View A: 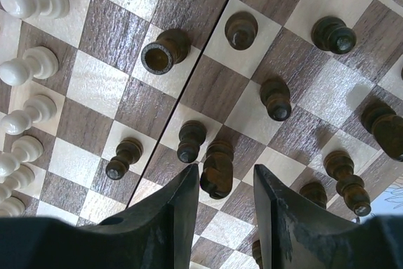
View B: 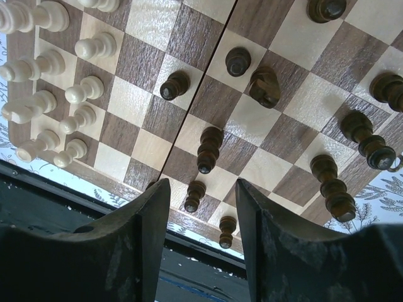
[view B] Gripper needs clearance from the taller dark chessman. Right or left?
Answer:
Left.
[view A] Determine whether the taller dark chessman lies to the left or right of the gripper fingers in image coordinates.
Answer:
Right.
